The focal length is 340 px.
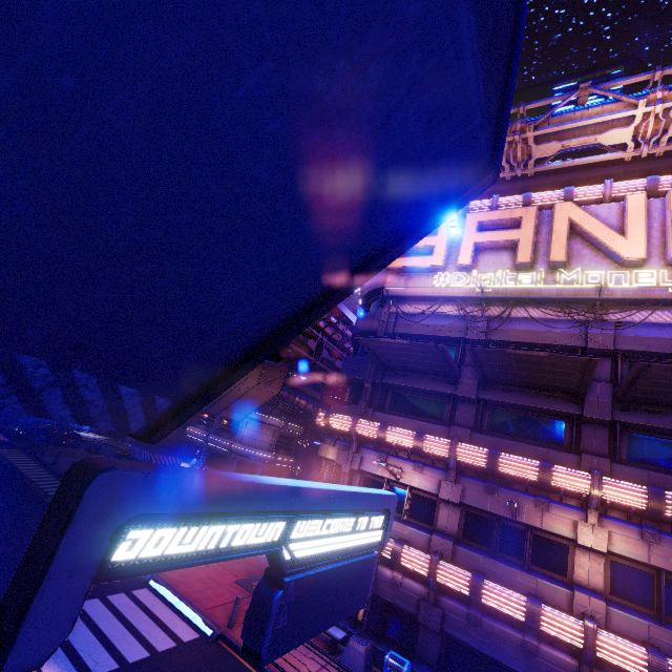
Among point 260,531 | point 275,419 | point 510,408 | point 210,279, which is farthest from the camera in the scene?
point 275,419

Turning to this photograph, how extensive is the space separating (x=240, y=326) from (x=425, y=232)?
2122 millimetres

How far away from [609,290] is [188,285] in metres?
17.2

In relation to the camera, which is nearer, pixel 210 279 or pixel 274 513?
pixel 210 279

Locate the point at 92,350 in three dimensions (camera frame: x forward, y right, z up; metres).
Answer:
(2.92, -2.11, -0.12)

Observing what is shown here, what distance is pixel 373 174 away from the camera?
2816 millimetres

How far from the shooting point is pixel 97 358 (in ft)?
9.84

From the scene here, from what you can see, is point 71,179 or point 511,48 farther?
point 511,48

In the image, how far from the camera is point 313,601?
391 cm

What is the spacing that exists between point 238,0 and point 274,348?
277 centimetres

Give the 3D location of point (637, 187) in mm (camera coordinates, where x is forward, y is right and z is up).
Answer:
(15594, 14010, 6895)

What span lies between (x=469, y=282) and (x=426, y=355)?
5.00 meters

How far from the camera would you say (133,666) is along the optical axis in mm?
10422

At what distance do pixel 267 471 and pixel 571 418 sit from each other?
39.7 meters

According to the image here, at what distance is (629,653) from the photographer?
10.2 m

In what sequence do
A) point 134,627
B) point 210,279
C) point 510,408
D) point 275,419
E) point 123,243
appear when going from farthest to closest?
point 275,419 > point 510,408 > point 134,627 > point 210,279 > point 123,243

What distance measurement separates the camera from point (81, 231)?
2.24 meters

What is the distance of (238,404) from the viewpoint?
2958 centimetres

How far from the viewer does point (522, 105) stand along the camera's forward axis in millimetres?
16531

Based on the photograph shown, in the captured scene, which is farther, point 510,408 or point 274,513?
point 510,408

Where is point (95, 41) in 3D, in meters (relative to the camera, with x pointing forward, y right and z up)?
(1.67, -1.20, 1.46)

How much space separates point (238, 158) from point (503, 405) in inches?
647

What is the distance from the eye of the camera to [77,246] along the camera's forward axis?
229 cm
